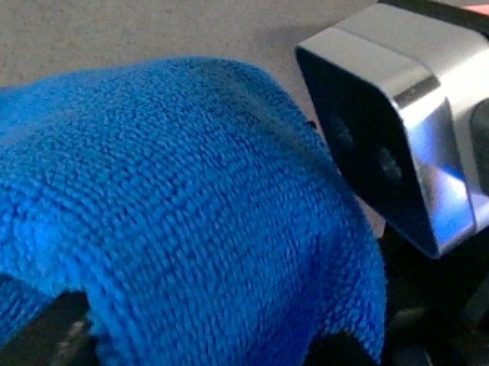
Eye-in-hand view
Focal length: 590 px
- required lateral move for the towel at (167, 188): Left
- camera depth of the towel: 10.1 centimetres
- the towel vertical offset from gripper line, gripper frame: Up by 1.0 centimetres
